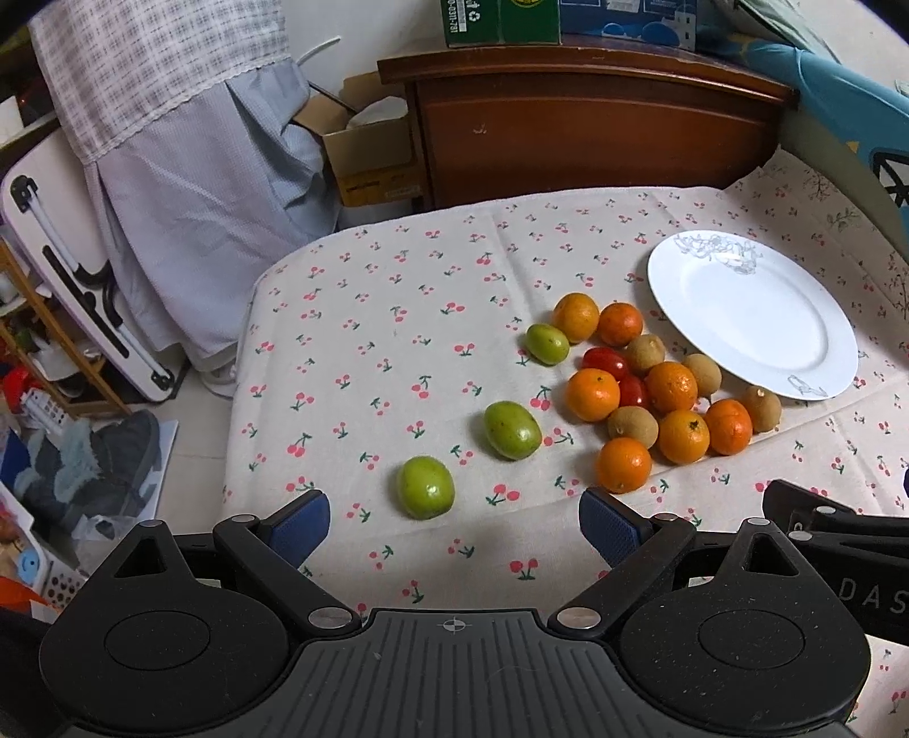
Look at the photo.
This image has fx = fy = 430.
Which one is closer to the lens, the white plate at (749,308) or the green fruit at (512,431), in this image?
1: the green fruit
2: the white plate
1
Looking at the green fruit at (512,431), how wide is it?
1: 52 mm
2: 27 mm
2
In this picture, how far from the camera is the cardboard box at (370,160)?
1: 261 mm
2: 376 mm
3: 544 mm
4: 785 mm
3
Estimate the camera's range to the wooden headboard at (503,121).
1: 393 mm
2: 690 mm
1
